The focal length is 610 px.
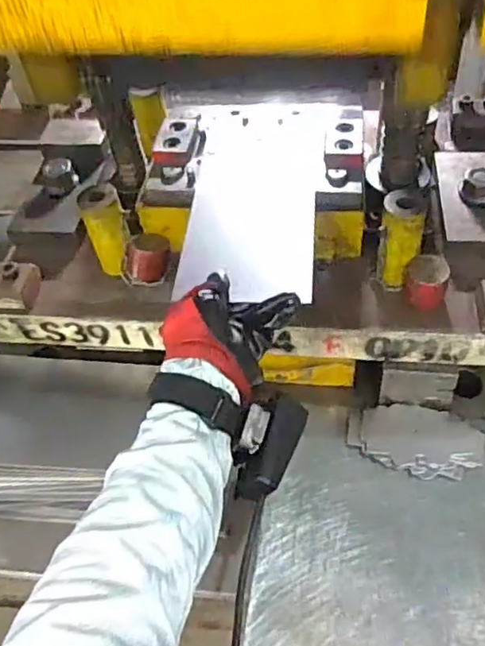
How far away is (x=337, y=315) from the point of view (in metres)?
0.61

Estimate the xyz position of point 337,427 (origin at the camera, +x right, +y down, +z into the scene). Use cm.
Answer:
(10.3, 11.2, 66.3)

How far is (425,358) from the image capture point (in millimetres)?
613

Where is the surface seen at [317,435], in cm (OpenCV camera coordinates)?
(8.1, 12.0, 65.7)

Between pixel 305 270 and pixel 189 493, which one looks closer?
pixel 189 493

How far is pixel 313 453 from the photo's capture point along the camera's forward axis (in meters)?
0.65

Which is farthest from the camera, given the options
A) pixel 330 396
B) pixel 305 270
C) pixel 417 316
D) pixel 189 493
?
pixel 330 396

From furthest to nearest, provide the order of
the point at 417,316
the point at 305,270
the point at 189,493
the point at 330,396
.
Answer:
the point at 330,396
the point at 417,316
the point at 305,270
the point at 189,493

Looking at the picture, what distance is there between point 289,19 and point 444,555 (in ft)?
1.69

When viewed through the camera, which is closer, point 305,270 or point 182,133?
point 305,270

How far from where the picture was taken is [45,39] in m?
0.26

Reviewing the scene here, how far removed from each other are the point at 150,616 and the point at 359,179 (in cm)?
43.7

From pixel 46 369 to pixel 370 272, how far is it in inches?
14.39

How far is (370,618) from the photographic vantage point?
56.2 centimetres

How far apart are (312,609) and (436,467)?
18.3cm

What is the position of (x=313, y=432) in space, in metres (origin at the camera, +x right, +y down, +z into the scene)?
(0.077, 0.117, 0.659)

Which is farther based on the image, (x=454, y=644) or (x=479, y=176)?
(x=479, y=176)

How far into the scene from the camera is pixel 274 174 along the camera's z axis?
0.62 meters

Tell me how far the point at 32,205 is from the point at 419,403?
0.49m

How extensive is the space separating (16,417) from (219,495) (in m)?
0.35

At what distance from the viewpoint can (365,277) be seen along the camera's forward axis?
0.63m

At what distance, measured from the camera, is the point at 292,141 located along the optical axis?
0.65 m

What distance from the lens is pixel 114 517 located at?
34.1 cm
